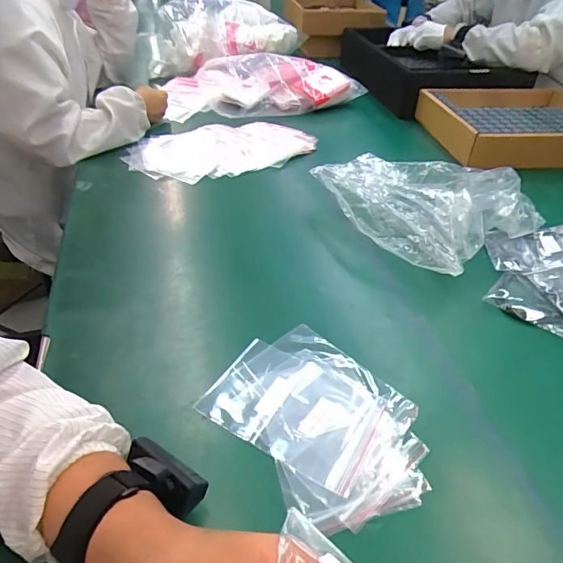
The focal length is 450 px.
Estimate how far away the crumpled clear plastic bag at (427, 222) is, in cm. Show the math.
Endpoints: (337, 203), (544, 223)
Real size: about 37.1 cm
Size in the image = sqrt((544 - 337)^2 + (223 - 203)^2) = 208 px
Distance from the camera = focal length * real size / size in the image = 450 * 37.1 / 208 = 80.3 cm
